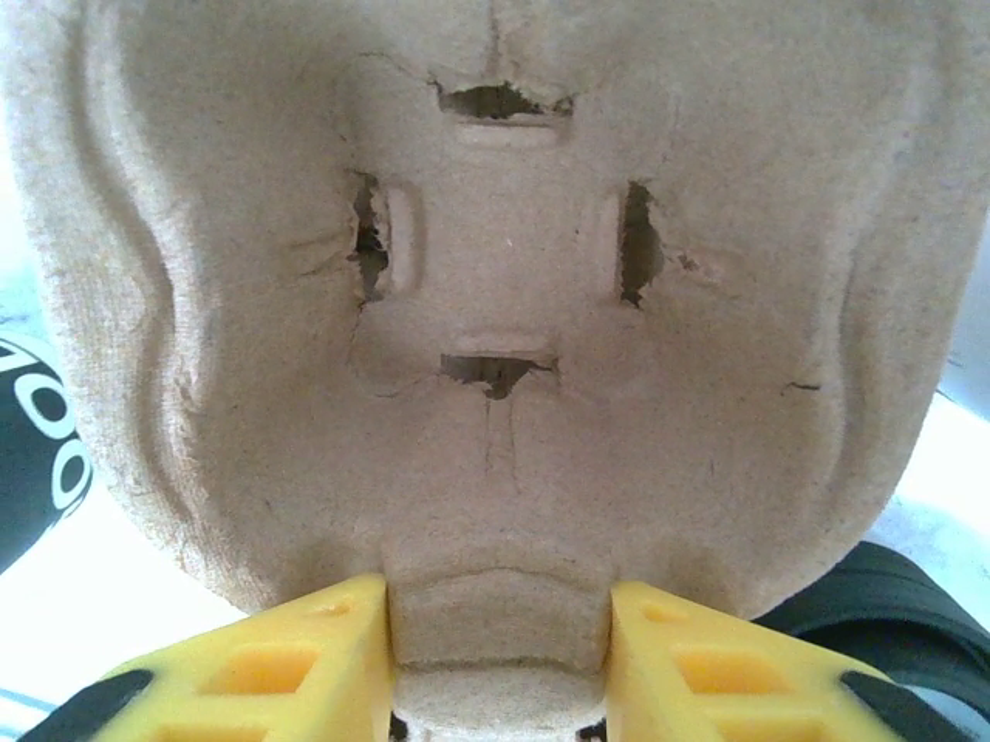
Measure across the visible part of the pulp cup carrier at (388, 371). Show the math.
Real size ≈ 10.9 cm
Opposite edges: (67, 371), (939, 371)
Size in the image = 939 - 67 = 872 px
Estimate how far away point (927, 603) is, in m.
0.17
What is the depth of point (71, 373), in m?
0.07
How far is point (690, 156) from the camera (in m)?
0.08
